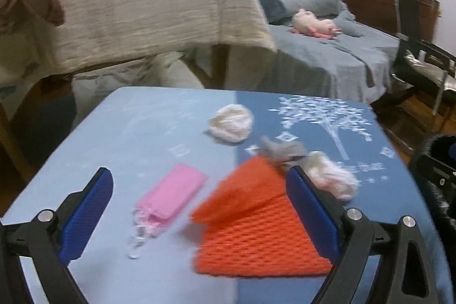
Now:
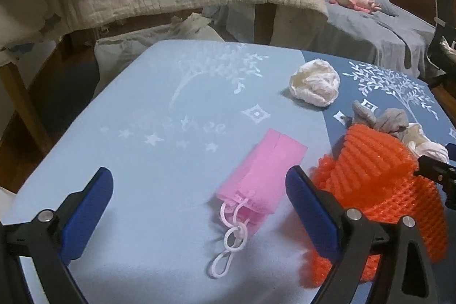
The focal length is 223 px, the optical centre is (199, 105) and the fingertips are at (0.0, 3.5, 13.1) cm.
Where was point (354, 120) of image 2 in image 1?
[260, 153]
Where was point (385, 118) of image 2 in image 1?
[280, 150]
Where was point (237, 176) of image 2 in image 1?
[149, 194]
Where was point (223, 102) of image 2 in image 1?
[156, 141]
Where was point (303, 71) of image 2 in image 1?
[219, 114]
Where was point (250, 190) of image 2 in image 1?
[156, 203]
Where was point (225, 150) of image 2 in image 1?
[150, 177]
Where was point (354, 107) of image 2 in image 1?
[262, 141]
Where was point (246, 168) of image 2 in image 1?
[156, 189]
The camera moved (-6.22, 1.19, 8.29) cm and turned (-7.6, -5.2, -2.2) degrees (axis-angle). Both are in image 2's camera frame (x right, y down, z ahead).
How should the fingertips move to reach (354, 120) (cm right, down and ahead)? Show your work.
In image 1: (260, 153)
Lens distortion: too large to triangulate
Depth by eye ≈ 19.7 cm
Right of the camera ≈ 16.7 cm
Down from the camera ≈ 1.7 cm
From the fingertips = (right, down, depth) − fingertips = (16.7, 1.7, 19.7) − (0.0, 3.5, 13.1) = (16.7, -1.8, 6.6) cm
Between the fingers? no
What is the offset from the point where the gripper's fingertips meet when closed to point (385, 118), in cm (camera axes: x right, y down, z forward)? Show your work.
In image 1: (280, 150)
Lens distortion: too large to triangulate
Depth by eye ≈ 15.7 cm
Right of the camera ≈ 17.7 cm
Down from the camera ≈ 1.2 cm
From the fingertips = (right, down, depth) − fingertips = (17.7, 1.2, 15.7) − (0.0, 3.5, 13.1) = (17.7, -2.3, 2.6) cm
Between the fingers? no
